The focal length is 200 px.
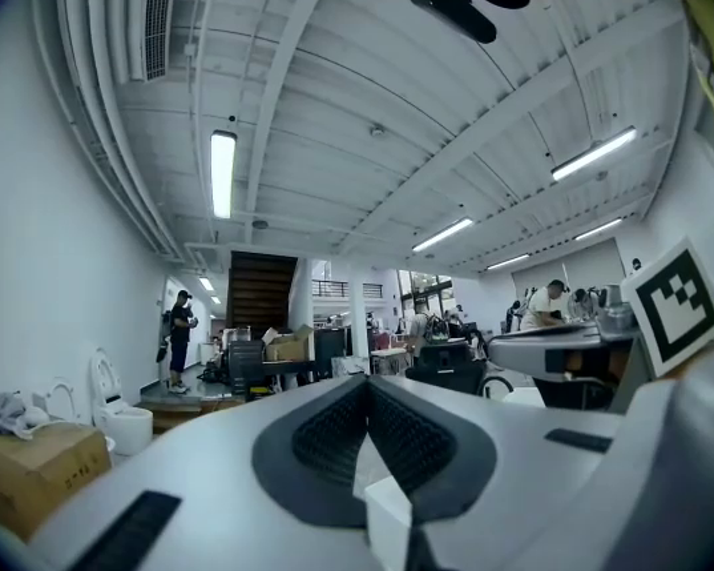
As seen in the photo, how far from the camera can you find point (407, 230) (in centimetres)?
342.1

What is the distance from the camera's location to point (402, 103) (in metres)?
1.26

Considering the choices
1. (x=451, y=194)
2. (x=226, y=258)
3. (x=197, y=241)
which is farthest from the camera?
(x=226, y=258)

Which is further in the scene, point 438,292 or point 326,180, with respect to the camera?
point 438,292

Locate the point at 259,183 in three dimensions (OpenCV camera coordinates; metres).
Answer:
(-1.113, -1.160, 2.020)

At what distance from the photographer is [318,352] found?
3.45m

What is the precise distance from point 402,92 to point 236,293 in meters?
4.36

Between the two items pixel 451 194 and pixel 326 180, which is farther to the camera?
pixel 451 194

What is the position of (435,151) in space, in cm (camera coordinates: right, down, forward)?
(80.7, -139.1, 176.0)

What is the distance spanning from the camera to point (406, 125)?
147.7cm

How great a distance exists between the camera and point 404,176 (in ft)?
7.00

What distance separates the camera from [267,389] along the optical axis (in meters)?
2.58

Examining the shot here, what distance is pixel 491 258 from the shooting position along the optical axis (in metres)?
4.51

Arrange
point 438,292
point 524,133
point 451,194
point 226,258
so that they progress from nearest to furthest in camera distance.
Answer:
point 524,133, point 451,194, point 226,258, point 438,292

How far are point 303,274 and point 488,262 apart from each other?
4424mm

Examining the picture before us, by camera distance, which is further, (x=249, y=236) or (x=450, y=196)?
(x=249, y=236)

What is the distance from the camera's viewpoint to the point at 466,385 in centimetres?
111.7

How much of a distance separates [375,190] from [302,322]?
2678mm

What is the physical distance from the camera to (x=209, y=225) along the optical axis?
2445mm

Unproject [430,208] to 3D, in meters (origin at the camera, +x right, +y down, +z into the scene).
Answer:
(1.085, -1.147, 2.769)

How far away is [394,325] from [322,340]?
5.983 feet

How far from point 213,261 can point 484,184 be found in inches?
188.17

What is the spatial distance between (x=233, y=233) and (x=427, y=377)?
3.31 metres
